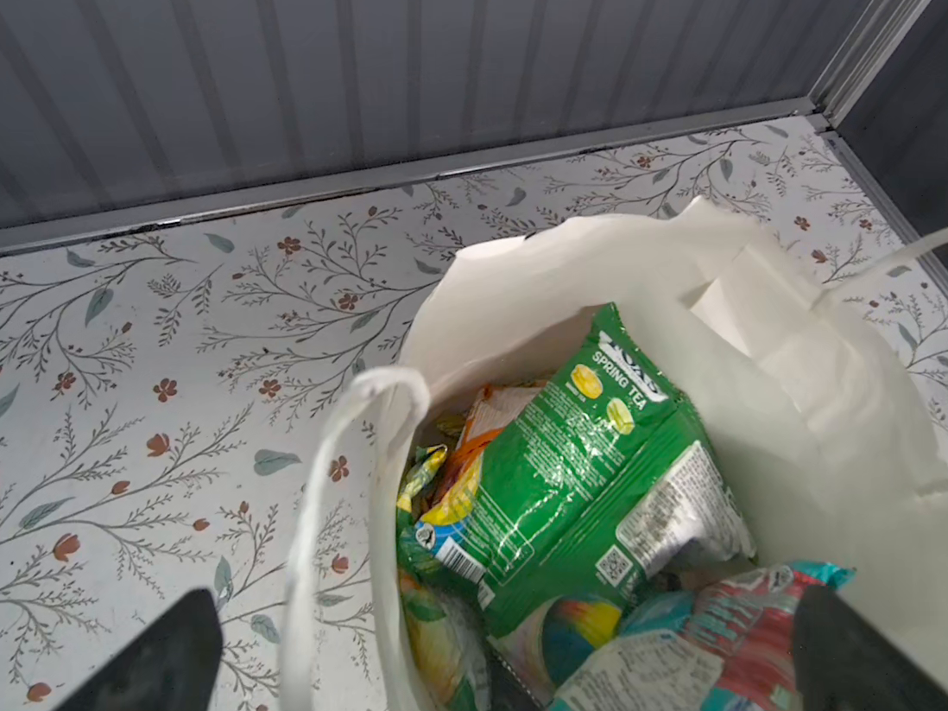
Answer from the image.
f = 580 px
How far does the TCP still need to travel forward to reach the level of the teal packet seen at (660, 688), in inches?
2.4 inches
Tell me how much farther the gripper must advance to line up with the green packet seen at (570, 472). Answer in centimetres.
14.1 centimetres
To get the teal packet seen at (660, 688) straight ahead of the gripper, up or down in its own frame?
Down
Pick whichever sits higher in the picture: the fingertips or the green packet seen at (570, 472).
The green packet seen at (570, 472)
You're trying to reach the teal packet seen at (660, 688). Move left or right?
Right
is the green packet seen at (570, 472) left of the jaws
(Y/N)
N
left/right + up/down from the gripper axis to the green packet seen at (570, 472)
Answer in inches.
Right: 1.3 inches; down: 4.0 inches
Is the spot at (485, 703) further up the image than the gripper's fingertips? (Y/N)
N
